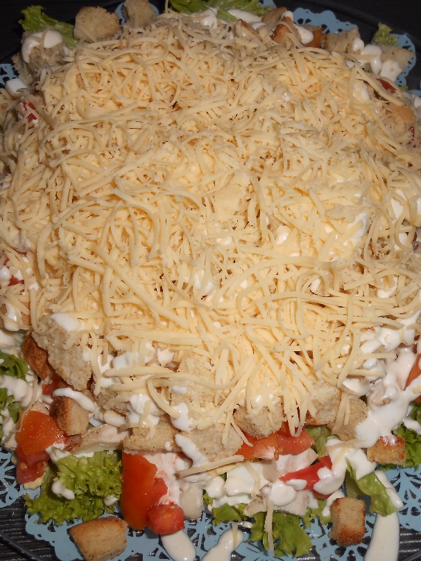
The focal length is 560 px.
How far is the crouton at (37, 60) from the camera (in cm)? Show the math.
Edge pixels: (15, 69), (61, 34)
Actual span: about 2.9 cm
Span in the image = sqrt((61 - 15)^2 + (69 - 34)^2) = 58 px
Depth = focal length * actual span / span in the image = 560 * 2.9 / 58 = 28.0 cm
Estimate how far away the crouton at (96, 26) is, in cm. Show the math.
Edge pixels: (74, 25), (119, 25)
Actual span: about 2.4 cm
Span in the image = 119 - 74 = 45 px
Depth = focal length * actual span / span in the image = 560 * 2.4 / 45 = 29.9 cm
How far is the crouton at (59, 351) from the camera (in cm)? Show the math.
Edge pixels: (37, 322), (87, 383)
Actual span: about 3.0 cm
Span in the image = sqrt((87 - 37)^2 + (383 - 322)^2) = 79 px
Depth = focal length * actual span / span in the image = 560 * 3.0 / 79 = 21.3 cm
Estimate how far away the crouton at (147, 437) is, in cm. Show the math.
Edge pixels: (123, 439), (174, 435)
Actual span: about 1.9 cm
Span in the image = sqrt((174 - 123)^2 + (439 - 435)^2) = 51 px
Depth = focal length * actual span / span in the image = 560 * 1.9 / 51 = 20.9 cm
